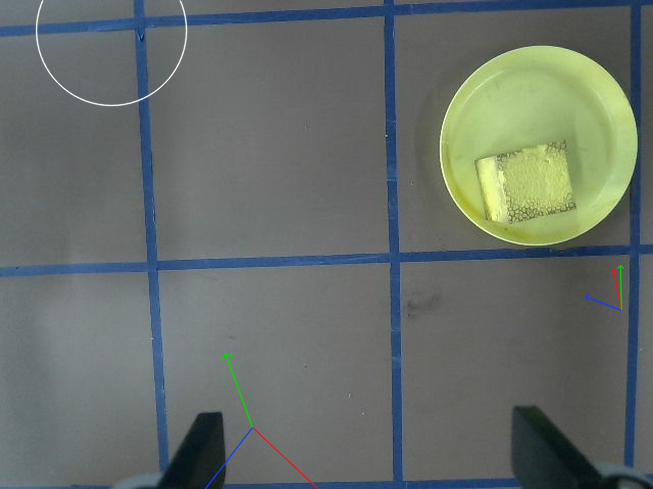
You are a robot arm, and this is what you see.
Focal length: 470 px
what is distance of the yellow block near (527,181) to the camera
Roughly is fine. ~397 millimeters
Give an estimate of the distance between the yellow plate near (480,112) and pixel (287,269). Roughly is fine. ~241 millimeters
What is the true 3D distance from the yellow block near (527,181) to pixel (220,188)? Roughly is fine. ~283 millimeters
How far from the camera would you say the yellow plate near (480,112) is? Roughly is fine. ~452 millimeters
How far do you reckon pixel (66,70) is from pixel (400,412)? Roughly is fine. ~475 millimeters
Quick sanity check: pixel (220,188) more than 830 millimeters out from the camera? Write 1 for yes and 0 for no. 0
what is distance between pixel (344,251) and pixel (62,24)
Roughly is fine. ~351 millimeters
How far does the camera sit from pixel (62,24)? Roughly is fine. ~454 millimeters
